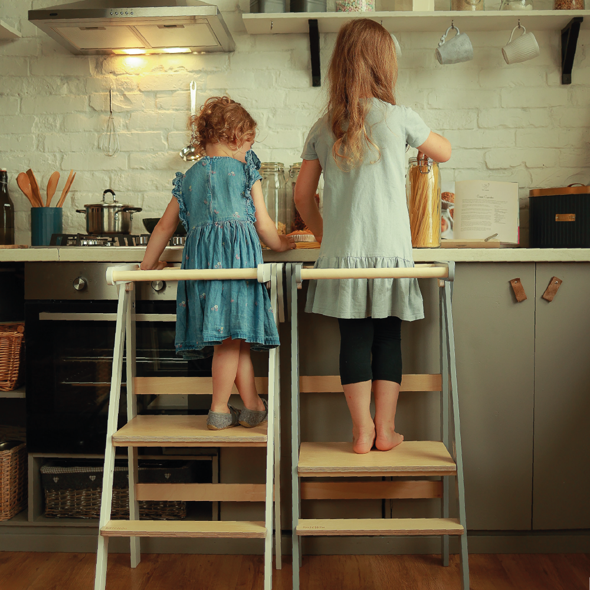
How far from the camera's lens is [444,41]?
6.72 ft

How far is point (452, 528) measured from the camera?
131 centimetres

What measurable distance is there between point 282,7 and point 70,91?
0.95 meters

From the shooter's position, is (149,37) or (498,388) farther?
(149,37)

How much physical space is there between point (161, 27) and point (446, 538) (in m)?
1.98

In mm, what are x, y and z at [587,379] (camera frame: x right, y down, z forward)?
(867, 249, 1632)

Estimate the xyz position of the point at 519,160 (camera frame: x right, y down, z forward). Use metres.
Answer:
(0.90, -0.54, 2.21)

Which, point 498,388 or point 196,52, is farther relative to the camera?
point 196,52

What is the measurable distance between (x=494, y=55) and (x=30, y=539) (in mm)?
2420

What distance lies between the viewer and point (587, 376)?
1631mm

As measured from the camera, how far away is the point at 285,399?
5.57 feet

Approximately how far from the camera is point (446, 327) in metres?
1.44

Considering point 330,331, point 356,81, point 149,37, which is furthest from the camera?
point 149,37

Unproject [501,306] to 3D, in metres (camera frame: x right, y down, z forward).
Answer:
(0.61, 0.03, 1.62)

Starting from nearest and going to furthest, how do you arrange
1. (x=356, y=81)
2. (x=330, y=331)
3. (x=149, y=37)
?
(x=356, y=81)
(x=330, y=331)
(x=149, y=37)

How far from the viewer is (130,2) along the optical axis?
77.2 inches

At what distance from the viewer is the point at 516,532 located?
1.67 m

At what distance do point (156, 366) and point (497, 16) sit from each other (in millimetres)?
1755

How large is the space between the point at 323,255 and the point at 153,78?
1.34 m

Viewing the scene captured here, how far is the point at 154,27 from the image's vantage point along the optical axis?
202 cm

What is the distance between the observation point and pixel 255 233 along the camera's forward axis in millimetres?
1484

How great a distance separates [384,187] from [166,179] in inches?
46.6
